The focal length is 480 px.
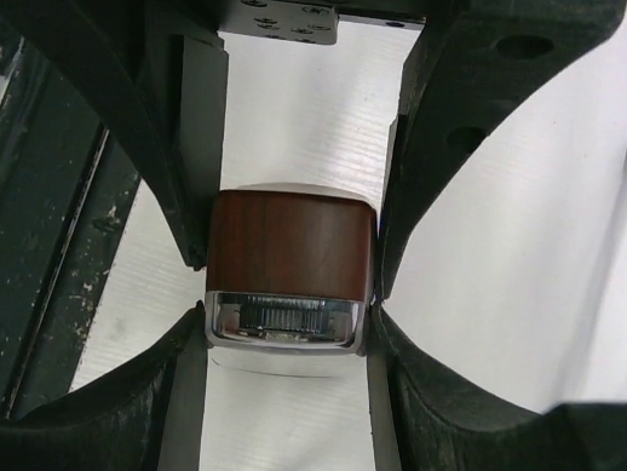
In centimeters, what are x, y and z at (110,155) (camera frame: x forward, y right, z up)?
(31.5, -13.4, 5.3)

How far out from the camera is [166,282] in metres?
0.300

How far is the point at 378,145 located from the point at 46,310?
0.240 m

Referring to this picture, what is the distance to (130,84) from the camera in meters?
0.098

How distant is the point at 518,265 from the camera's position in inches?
12.82

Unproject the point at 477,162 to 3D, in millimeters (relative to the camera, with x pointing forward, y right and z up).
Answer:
(332, 113, 50)

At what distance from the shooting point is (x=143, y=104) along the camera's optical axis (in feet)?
0.340

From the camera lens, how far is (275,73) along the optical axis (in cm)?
32.4

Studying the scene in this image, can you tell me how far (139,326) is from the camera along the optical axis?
0.967ft

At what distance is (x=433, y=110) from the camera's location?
0.092 meters

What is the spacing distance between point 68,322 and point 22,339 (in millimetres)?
29

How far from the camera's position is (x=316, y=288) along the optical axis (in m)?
0.111

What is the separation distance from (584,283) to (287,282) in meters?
0.294

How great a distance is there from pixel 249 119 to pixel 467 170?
0.500 feet

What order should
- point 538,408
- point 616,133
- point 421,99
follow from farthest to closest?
point 616,133
point 538,408
point 421,99

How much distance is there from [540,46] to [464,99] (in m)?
0.019

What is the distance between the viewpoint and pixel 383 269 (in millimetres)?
143

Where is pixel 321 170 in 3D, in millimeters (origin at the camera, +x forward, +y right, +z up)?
(319, 5, 43)

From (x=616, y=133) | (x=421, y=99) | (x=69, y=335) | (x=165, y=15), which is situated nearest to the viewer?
(x=421, y=99)

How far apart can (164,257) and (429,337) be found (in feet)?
0.592

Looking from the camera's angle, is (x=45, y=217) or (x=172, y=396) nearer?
(x=172, y=396)

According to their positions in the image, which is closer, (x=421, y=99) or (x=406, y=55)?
(x=421, y=99)

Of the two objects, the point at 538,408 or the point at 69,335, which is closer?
the point at 69,335
